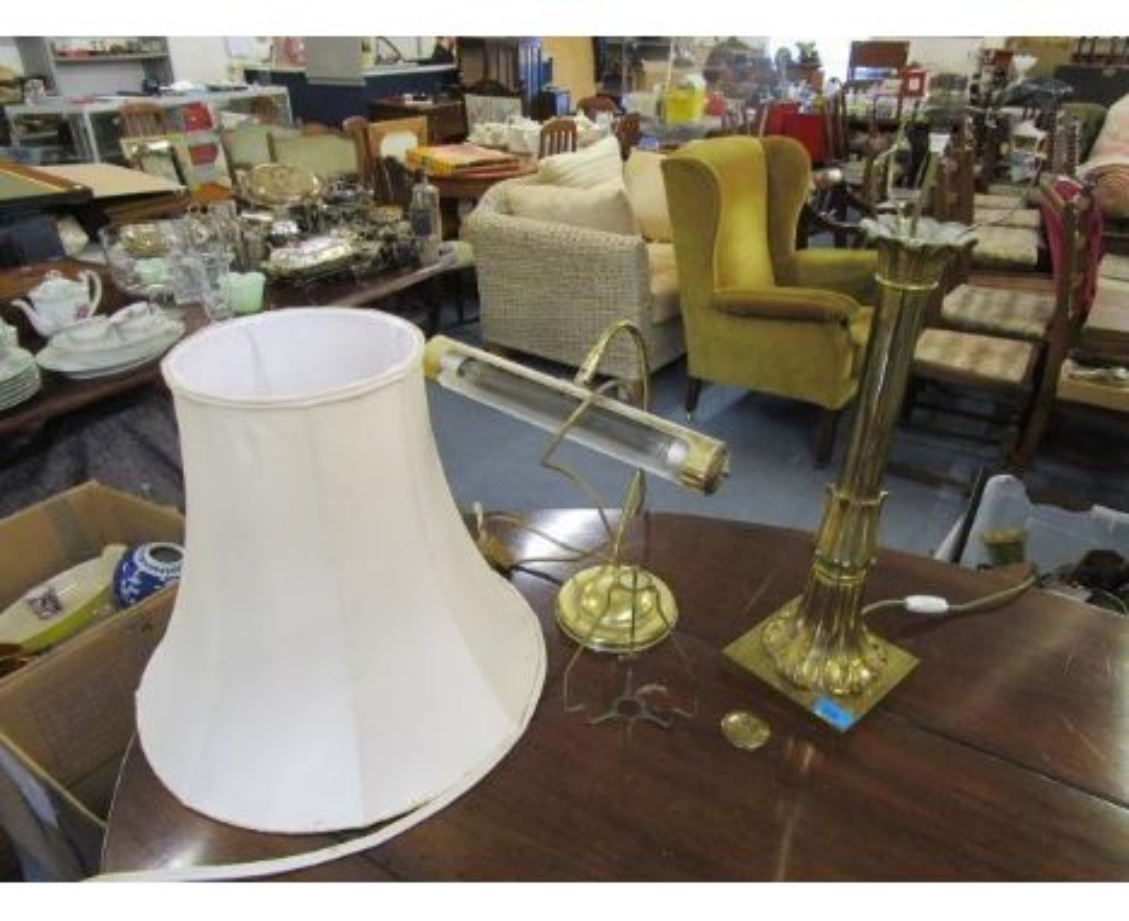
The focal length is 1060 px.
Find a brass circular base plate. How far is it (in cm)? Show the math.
Pixel: (616, 608)
Opposite edges: (558, 606), (676, 613)
Span in pixels = √((676 − 558)² + (613 − 606)²) = 118 px
Real span ≈ 12.4 cm
Distance from the camera = focal length × real span / span in pixels = 1060 × 12.4 / 118 = 111.4 cm
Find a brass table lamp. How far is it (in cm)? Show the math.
Pixel: (855, 500)
Opposite edges: (811, 707), (922, 220)
Span in pixels = √((922 − 811)² + (707 − 220)²) = 499 px
Real span ≈ 46.2 cm
Distance from the camera = focal length × real span / span in pixels = 1060 × 46.2 / 499 = 98.1 cm
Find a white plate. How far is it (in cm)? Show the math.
Pixel: (107, 358)
Opposite edges: (42, 367), (182, 333)
Span in pixels = √((182 − 42)² + (367 − 333)²) = 144 px
Real span ≈ 25.9 cm
Distance from the camera = focal length × real span / span in pixels = 1060 × 25.9 / 144 = 190.7 cm
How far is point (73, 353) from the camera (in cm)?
192.7
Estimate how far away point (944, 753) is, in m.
0.98
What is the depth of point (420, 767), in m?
0.82
